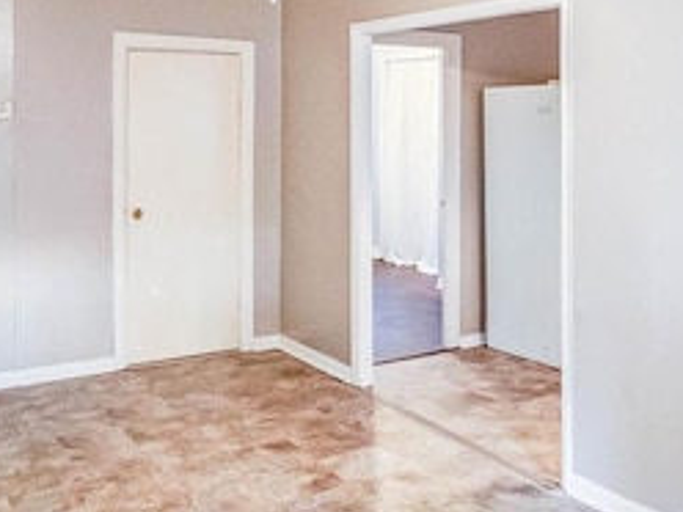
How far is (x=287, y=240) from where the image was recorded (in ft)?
21.0

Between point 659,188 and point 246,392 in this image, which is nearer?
point 659,188

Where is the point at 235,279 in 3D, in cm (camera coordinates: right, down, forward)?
(-69, 15, 645)

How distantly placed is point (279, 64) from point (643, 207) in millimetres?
3460

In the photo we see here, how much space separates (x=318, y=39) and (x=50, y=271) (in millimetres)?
2110

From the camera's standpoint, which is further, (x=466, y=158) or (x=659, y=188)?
(x=466, y=158)

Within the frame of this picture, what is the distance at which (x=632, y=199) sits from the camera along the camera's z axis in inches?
139

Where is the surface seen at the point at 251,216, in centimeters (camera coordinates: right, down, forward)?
(-58, -27, 641)

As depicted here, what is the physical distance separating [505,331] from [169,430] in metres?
2.56

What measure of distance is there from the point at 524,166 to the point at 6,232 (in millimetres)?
3216

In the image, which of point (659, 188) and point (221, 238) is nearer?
point (659, 188)

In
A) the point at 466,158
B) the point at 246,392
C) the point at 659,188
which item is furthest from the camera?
the point at 466,158

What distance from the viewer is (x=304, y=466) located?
4.37 meters

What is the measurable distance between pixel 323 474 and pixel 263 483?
27 cm

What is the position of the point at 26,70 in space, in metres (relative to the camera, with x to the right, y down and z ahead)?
(-1.78, -1.07, 5.62)

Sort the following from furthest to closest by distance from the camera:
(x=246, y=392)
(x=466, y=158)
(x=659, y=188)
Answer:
1. (x=466, y=158)
2. (x=246, y=392)
3. (x=659, y=188)

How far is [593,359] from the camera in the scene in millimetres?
3758

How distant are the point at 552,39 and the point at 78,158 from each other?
3.28 meters

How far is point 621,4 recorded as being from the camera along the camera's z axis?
3.50m

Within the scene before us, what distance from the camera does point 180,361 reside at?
20.4 feet

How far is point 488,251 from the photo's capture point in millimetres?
6594

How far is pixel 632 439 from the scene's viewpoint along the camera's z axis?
3596 mm

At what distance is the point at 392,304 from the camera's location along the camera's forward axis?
825 centimetres
